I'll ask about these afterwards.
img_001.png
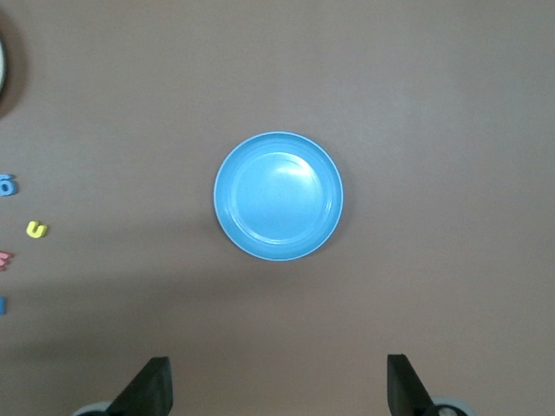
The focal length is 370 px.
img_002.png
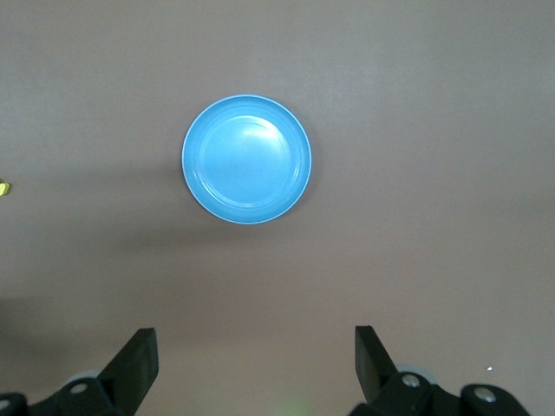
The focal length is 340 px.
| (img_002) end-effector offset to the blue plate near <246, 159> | left: 4 centimetres, up: 10 centimetres, forward: 38 centimetres |
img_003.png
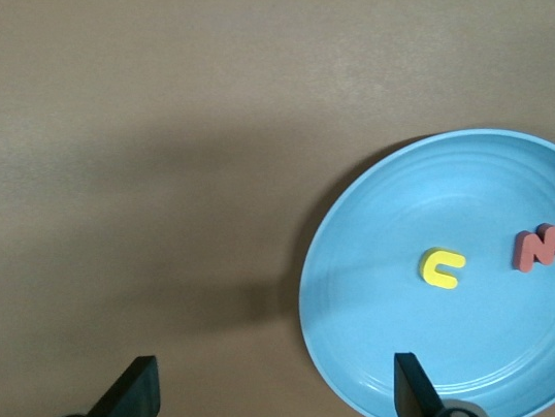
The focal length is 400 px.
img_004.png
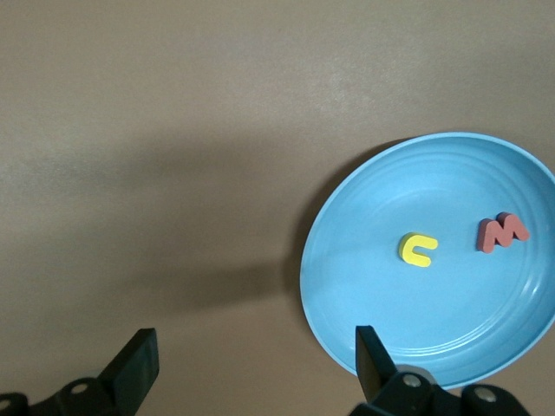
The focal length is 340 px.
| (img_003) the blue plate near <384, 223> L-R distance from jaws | right: 6 centimetres |
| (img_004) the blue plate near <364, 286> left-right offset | right: 8 centimetres |
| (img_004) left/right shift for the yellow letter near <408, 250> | right: 10 centimetres |
